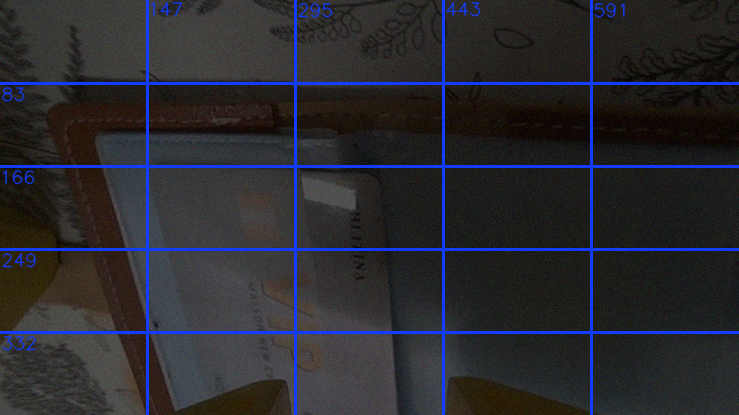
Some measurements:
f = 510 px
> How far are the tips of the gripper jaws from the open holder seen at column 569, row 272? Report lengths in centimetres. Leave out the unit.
4.4
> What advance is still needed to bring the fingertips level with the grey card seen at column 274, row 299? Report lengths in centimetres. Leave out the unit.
2.7
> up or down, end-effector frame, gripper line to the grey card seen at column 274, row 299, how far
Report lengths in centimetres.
0.3 up
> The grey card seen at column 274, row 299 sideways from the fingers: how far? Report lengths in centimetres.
2.1 left
